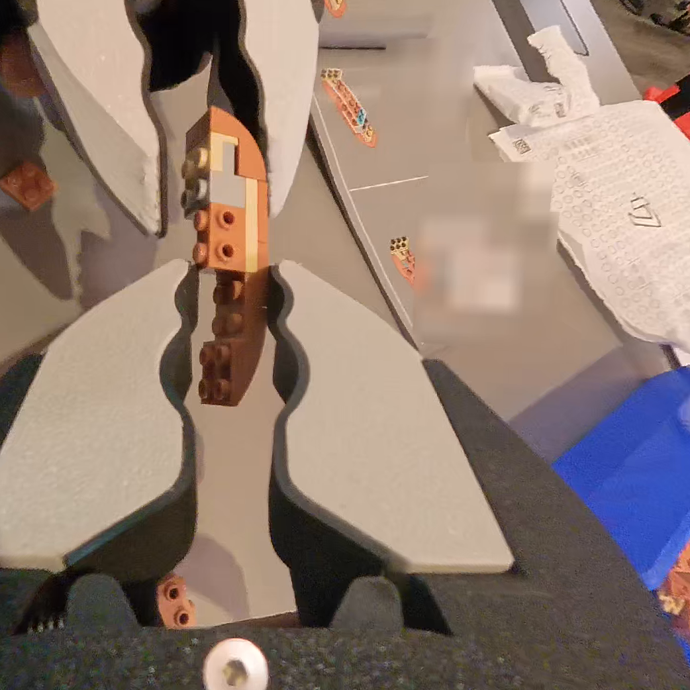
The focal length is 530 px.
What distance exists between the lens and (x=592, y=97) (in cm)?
44.1

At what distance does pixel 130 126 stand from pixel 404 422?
0.299 ft

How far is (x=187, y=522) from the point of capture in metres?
0.07

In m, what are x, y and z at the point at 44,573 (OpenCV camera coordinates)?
(-0.035, 0.026, 0.058)

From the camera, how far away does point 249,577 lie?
0.645ft

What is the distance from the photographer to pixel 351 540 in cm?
6.9

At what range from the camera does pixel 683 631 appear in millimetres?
319

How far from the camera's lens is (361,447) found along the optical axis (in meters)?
0.08

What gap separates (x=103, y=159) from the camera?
0.12 meters

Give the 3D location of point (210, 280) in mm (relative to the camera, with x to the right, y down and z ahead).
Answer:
(-59, -28, 220)

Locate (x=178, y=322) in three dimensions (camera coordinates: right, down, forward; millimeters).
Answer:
(-33, -4, 98)

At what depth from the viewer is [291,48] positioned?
13.7 centimetres

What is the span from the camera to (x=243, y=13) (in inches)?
5.12
